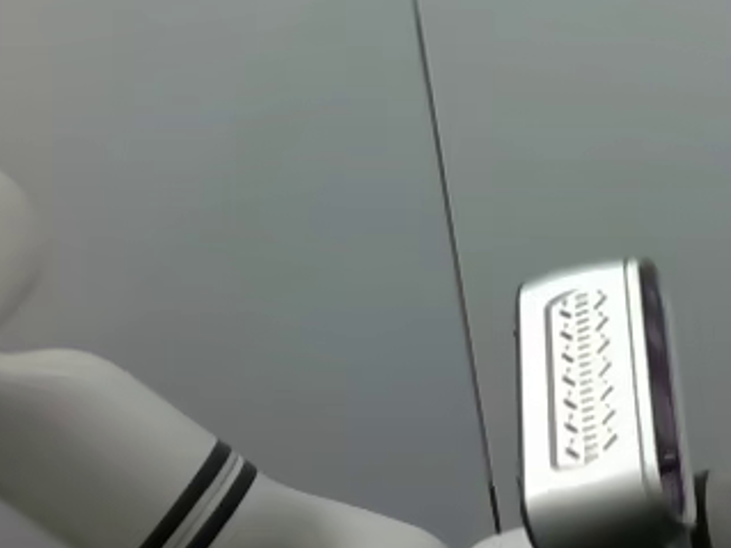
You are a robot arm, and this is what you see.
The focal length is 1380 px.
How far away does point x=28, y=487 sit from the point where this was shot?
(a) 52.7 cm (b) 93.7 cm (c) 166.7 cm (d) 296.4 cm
a
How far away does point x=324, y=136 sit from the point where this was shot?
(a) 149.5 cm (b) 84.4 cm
b
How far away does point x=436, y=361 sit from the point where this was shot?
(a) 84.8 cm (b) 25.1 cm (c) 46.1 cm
a
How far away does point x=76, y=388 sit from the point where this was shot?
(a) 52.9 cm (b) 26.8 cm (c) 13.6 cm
a
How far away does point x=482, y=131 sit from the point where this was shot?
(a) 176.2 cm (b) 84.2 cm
b
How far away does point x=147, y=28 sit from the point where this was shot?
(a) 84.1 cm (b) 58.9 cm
a
